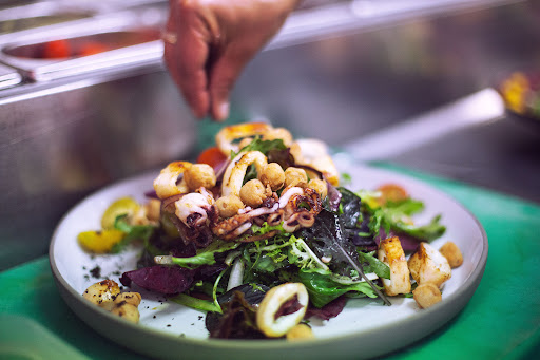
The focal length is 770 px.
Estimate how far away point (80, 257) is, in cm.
48.4
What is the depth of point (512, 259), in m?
0.488
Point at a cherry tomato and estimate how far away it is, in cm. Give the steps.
Position in the image: (391, 193)
Edges: (381, 193), (407, 193)
Apparent size = 407 - 381 = 26 px
Real size ≈ 1.9 cm
Depth = focal length × real size / apparent size = 770 × 1.9 / 26 = 56.3 cm
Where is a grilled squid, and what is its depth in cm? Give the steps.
Position in the image: (396, 266)
Edges: (388, 238), (400, 292)
Apparent size = √((400 - 388)² + (292 - 238)²) = 55 px
Real size ≈ 3.2 cm
Depth = focal length × real size / apparent size = 770 × 3.2 / 55 = 44.8 cm
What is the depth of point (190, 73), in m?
0.540
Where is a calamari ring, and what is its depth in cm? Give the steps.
Position in the image: (240, 170)
Edges: (222, 195), (259, 151)
Apparent size = √((259 - 222)² + (195 - 151)²) = 57 px
Real size ≈ 3.4 cm
Depth = focal length × real size / apparent size = 770 × 3.4 / 57 = 45.9 cm
